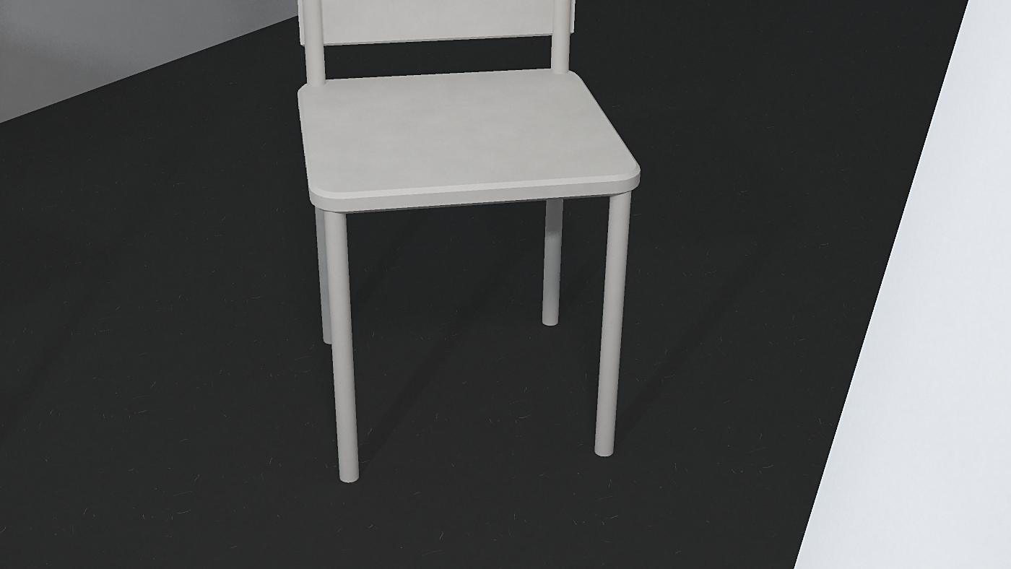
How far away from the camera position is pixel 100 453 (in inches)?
75.27

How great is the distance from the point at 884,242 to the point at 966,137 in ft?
8.241

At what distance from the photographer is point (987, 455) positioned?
0.434ft

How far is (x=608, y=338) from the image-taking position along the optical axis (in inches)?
71.78

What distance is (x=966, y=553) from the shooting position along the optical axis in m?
0.138

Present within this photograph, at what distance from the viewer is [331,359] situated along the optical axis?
7.034ft

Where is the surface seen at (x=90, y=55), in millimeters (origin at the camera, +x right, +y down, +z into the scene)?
(-1015, -559, 3161)

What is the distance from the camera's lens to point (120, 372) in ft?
6.892

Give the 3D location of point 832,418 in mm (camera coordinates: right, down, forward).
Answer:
(511, 209, 2018)

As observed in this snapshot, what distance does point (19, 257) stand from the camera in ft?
7.988

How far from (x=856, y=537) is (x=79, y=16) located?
320.3 cm

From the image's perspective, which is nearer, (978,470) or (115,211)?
(978,470)

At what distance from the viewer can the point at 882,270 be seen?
2442mm

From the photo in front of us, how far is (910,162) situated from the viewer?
288.2 cm

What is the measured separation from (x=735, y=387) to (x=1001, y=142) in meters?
2.001

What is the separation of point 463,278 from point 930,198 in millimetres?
2256

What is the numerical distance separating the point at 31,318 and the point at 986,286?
7.509 ft

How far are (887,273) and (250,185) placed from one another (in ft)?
8.688

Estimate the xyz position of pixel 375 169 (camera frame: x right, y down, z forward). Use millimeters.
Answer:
(-170, -151, 1700)
